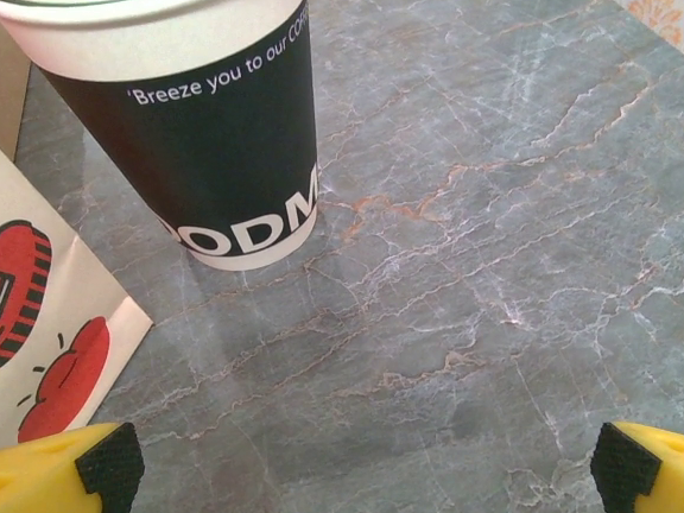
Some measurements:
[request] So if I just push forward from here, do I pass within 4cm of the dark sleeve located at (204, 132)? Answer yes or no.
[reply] no
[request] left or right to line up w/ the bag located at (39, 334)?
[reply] left
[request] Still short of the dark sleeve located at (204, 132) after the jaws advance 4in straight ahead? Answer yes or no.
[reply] no
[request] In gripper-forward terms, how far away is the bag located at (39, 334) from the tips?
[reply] 3.7cm
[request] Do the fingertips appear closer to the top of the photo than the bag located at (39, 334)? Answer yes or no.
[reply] no
